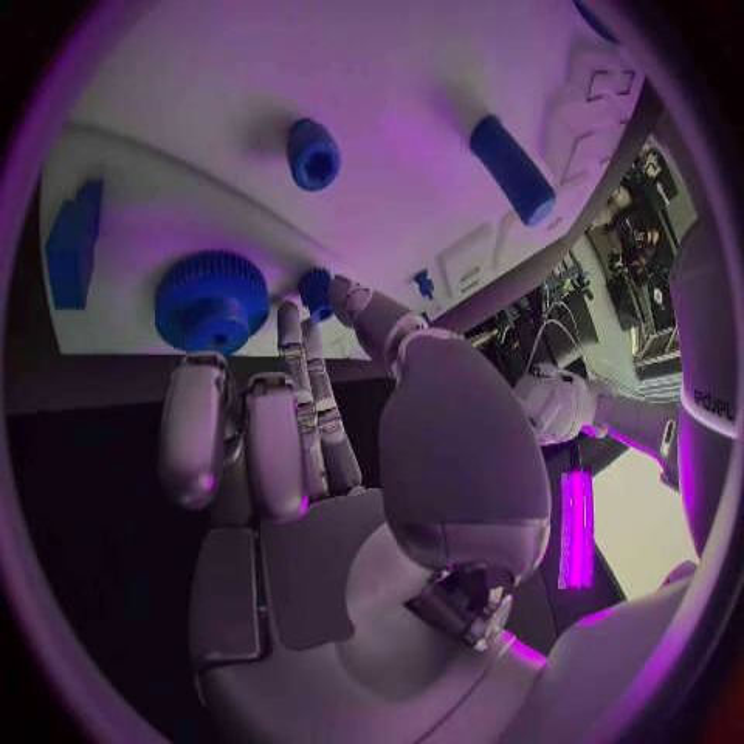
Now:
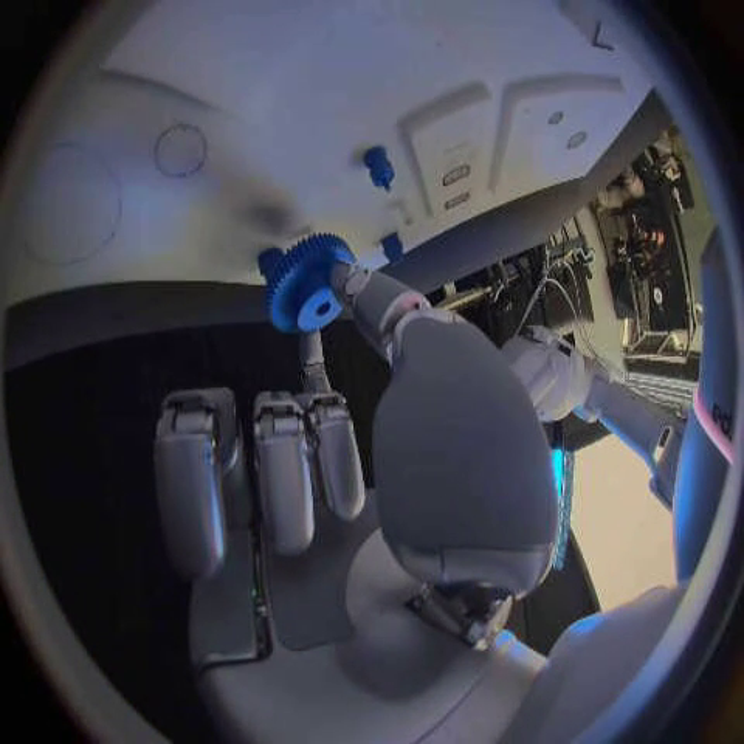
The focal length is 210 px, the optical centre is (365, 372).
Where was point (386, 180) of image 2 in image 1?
[430, 292]
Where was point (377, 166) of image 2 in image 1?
[423, 284]
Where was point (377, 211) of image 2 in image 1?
[415, 304]
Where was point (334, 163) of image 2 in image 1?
[397, 284]
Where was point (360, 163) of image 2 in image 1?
[411, 281]
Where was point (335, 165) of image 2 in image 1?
[398, 284]
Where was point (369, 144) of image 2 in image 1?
[416, 269]
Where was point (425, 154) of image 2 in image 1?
[451, 267]
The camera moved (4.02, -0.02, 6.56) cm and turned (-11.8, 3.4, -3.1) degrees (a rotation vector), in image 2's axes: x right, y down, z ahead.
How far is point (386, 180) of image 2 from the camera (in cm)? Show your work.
Match in image 1: (430, 292)
Lens distortion: too large to triangulate
Estimated depth ≈ 10.4 cm
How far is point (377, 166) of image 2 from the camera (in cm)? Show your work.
Match in image 1: (423, 284)
Lens distortion: too large to triangulate
Estimated depth ≈ 10.0 cm
